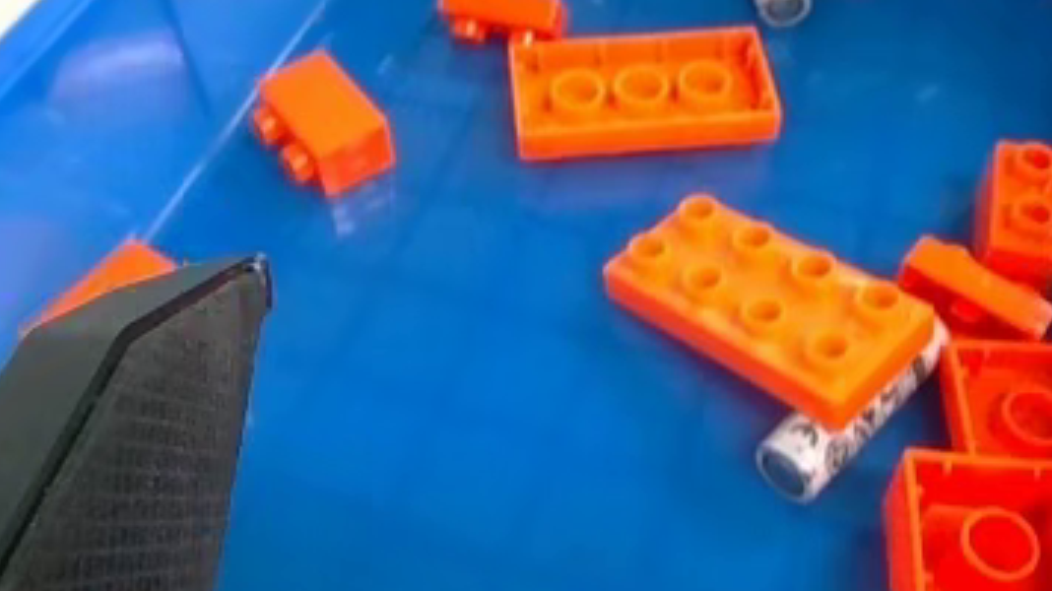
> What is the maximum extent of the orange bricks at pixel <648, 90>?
~5.7 cm
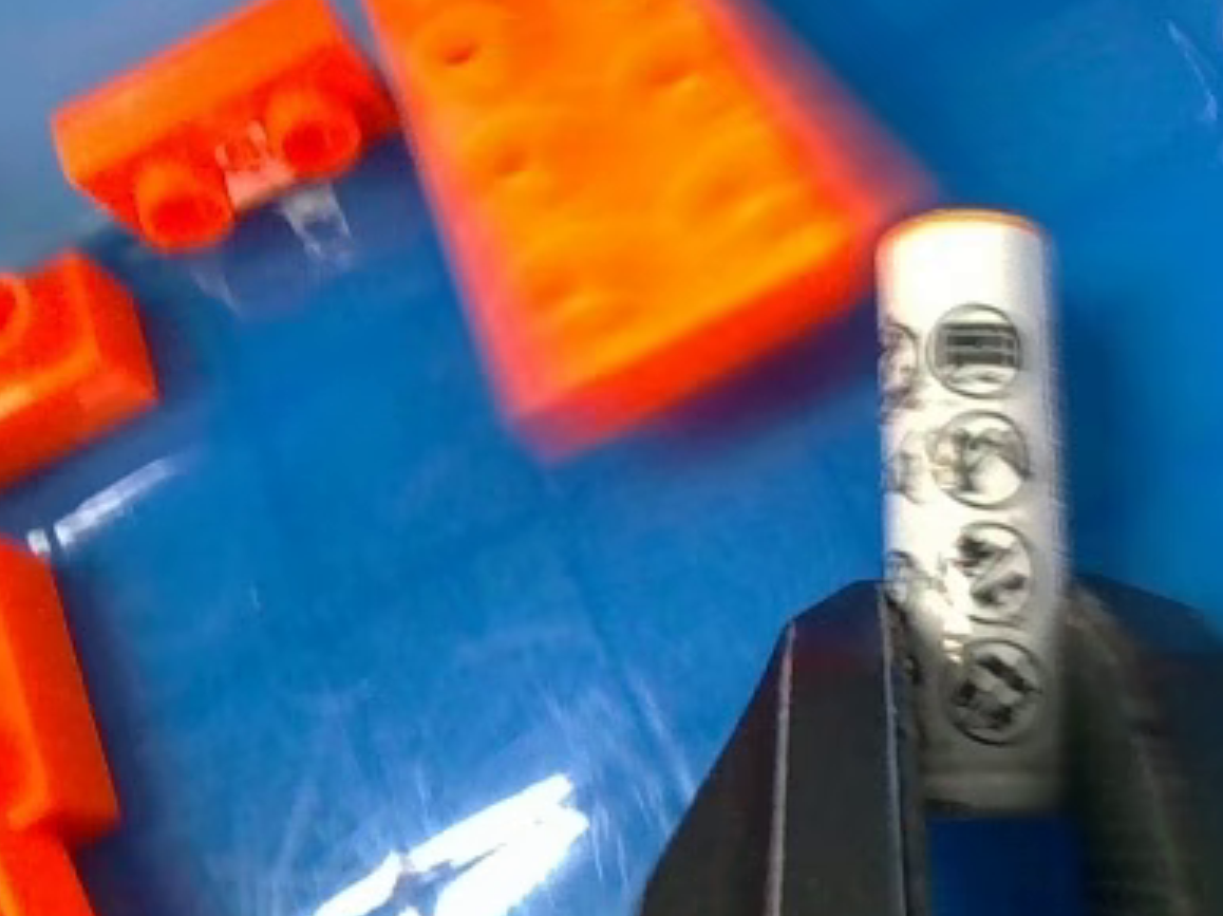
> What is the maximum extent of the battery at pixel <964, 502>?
~4.6 cm
